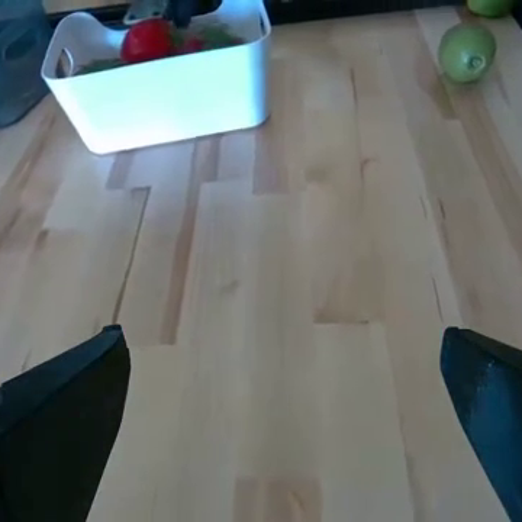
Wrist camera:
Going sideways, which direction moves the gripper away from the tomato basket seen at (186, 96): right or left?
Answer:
right
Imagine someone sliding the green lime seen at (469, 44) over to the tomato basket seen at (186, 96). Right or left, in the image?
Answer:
left
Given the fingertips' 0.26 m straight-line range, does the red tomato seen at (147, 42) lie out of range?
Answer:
yep
